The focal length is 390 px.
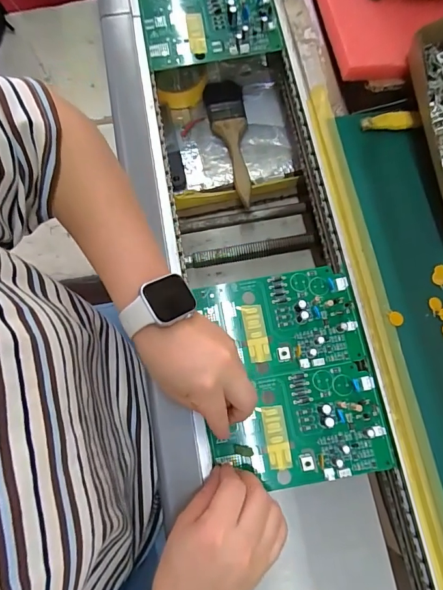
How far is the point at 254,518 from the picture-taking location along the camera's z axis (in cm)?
28.8

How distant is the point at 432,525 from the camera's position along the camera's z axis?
33.0 centimetres

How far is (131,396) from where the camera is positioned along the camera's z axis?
0.404 m

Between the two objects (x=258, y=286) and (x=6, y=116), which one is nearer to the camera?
(x=6, y=116)

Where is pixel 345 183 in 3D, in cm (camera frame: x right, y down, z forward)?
(12.4, -11.1, 38.7)

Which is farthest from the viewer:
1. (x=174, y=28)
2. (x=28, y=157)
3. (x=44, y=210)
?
(x=174, y=28)

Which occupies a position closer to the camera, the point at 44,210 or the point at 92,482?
the point at 92,482

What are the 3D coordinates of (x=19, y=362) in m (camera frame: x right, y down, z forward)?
(-0.126, 0.042, 0.244)

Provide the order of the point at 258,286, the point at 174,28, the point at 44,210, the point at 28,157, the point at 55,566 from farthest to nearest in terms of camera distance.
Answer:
1. the point at 174,28
2. the point at 258,286
3. the point at 44,210
4. the point at 28,157
5. the point at 55,566

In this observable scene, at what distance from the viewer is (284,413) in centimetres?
35.9

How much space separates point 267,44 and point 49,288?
1.224ft

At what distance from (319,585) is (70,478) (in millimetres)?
317

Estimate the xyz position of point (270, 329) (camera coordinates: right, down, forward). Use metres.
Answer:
(0.048, 0.034, 0.381)

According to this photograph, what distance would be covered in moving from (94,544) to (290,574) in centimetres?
25.6

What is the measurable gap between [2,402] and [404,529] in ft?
1.129

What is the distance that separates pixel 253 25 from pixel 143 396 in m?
0.448

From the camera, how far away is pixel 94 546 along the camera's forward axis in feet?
0.855

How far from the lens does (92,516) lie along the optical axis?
0.265m

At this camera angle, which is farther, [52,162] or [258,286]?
[258,286]

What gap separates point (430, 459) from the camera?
340mm

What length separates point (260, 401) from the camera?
365mm

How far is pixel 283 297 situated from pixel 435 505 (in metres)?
0.221

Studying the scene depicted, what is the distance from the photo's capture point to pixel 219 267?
482 millimetres
